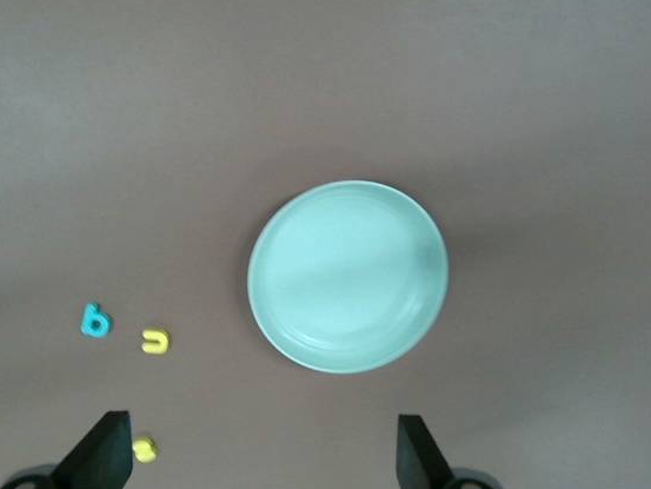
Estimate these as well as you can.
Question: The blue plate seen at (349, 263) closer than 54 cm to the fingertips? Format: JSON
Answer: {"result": true}

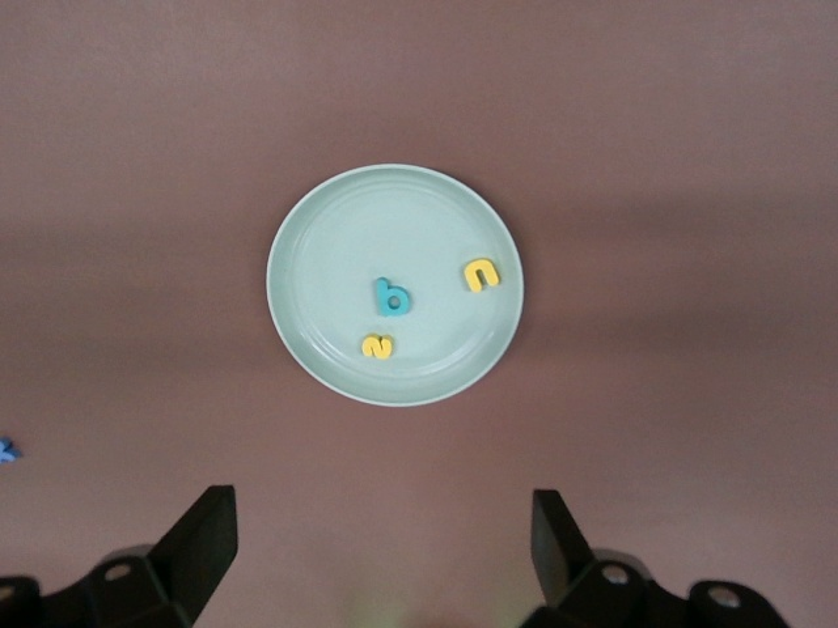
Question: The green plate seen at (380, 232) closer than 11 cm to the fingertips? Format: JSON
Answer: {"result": false}

